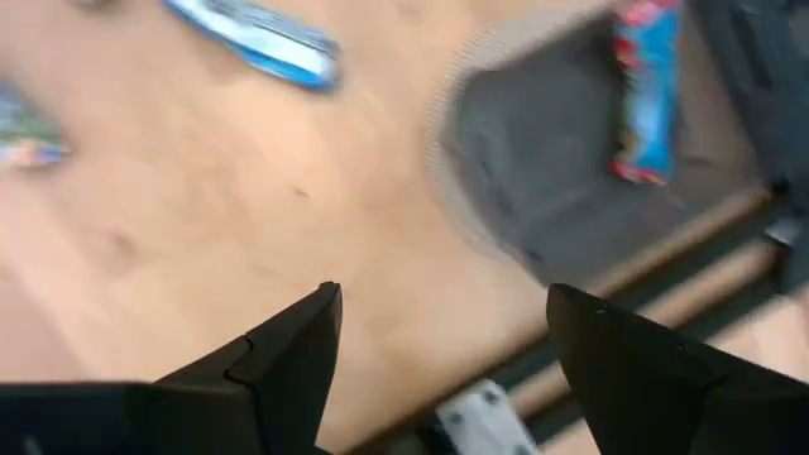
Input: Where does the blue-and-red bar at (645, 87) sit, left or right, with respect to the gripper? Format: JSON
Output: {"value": "right"}
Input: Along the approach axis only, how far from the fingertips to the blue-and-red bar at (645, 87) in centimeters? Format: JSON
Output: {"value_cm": 19.6}
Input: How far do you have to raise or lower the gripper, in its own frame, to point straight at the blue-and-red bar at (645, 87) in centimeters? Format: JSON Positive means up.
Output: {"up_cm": 4.9}
